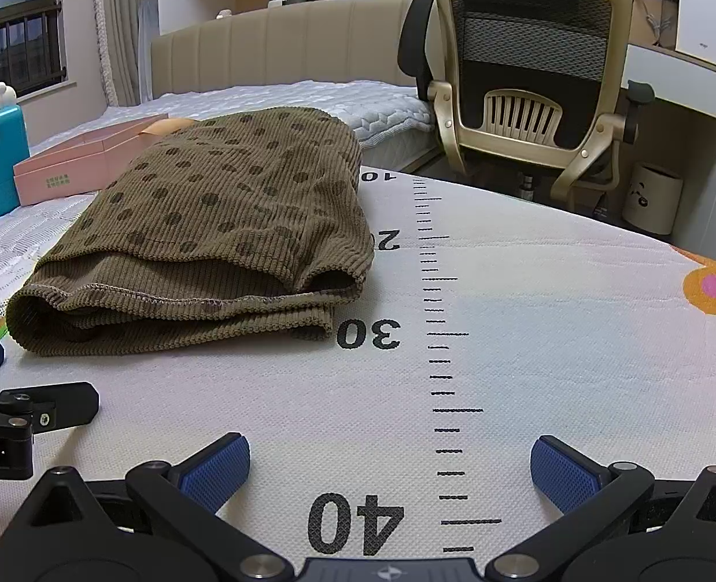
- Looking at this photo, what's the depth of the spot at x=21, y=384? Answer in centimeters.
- Roughly 18.4 centimeters.
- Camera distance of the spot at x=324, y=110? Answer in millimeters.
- Roughly 795 millimeters.
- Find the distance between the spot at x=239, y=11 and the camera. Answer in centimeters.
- Roughly 202.2 centimeters.
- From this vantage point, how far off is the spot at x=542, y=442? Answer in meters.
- Roughly 0.124 meters.
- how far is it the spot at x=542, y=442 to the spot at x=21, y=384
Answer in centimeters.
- Roughly 25.8 centimeters.
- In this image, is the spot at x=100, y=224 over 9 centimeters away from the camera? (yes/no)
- Yes.
